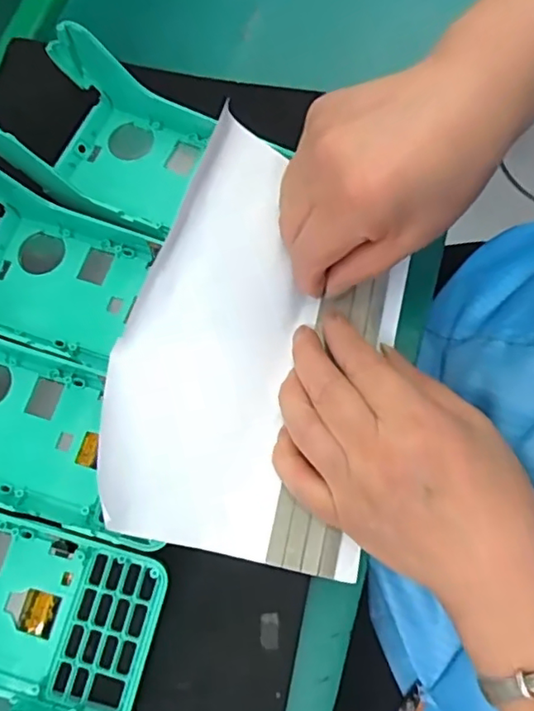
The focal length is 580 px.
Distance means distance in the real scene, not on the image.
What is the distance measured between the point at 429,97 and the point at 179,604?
249mm

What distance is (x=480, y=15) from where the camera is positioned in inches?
9.87

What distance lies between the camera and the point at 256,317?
0.297 metres

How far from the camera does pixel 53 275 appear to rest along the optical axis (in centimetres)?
32.5

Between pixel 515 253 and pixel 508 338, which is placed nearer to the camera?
pixel 508 338

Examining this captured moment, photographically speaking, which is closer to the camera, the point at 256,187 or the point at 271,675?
the point at 271,675

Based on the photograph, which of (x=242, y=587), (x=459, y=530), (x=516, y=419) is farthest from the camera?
(x=516, y=419)

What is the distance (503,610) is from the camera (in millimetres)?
237

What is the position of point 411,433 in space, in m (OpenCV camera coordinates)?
(0.061, 0.033, 0.248)

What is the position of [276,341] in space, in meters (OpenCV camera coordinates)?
(0.005, -0.007, 0.302)

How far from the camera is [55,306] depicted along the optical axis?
12.43 inches

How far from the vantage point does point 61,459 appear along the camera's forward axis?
0.952 ft

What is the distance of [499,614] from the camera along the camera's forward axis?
0.238 m

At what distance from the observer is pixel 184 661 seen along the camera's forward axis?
26.2 centimetres

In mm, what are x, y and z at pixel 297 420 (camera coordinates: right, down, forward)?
(14, 30, 270)

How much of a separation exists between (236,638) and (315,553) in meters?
0.052

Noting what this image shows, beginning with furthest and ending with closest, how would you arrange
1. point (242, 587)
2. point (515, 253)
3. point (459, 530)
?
point (515, 253) → point (242, 587) → point (459, 530)

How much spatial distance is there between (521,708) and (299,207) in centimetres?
23.1

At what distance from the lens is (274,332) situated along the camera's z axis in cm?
30.2

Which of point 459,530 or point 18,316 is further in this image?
point 18,316

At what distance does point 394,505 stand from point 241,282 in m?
0.128

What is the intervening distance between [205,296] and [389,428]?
105mm

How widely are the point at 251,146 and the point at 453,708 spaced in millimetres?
299
